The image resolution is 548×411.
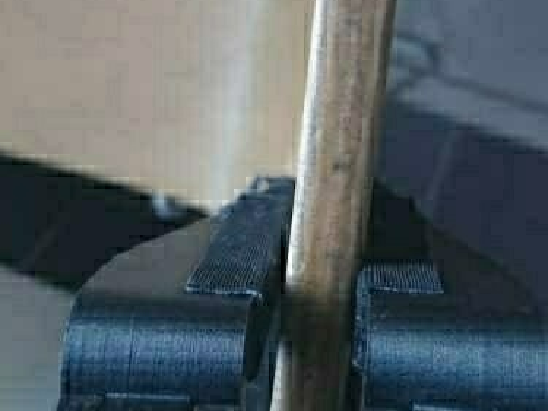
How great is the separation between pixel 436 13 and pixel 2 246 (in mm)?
514

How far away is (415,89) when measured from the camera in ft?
3.002

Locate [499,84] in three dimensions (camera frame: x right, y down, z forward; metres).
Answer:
(0.214, -0.115, 0.884)

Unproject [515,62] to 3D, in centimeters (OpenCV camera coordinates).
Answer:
(22.5, -13.4, 86.5)

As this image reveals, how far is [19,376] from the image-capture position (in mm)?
900

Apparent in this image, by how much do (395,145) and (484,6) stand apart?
18.2 centimetres

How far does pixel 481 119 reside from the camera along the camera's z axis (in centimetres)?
91.2

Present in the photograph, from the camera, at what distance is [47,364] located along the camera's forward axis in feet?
3.002

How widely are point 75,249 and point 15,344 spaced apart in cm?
14.3

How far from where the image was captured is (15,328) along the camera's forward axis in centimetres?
93.9

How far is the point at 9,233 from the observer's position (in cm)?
102.7

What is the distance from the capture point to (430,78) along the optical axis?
2.962ft

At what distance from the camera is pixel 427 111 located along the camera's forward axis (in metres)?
0.925

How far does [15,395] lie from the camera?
34.84 inches

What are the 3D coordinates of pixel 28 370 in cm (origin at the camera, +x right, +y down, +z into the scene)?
(-23.1, 15.5, 90.8)
